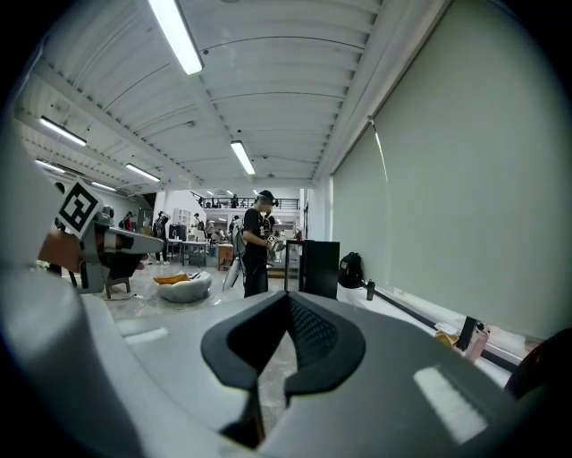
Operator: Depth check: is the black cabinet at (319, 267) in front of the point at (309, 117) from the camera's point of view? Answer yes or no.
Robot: yes
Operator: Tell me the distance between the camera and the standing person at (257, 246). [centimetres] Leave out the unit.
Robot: 136
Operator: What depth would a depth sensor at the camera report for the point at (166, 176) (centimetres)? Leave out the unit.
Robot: 337
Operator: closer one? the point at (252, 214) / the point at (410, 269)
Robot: point at (410, 269)
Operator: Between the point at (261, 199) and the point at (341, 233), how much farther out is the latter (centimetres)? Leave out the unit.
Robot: 94
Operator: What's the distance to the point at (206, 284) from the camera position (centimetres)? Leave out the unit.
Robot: 191
